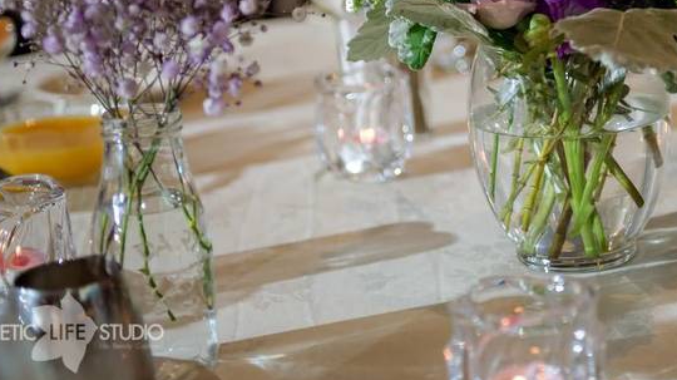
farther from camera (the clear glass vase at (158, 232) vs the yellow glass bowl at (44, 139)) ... The yellow glass bowl.
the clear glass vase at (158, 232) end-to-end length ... 12.8 centimetres.
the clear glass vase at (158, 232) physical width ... 5.7 centimetres.
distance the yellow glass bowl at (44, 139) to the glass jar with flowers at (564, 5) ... 43.2 centimetres.
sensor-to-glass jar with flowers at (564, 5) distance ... 107.5 centimetres.
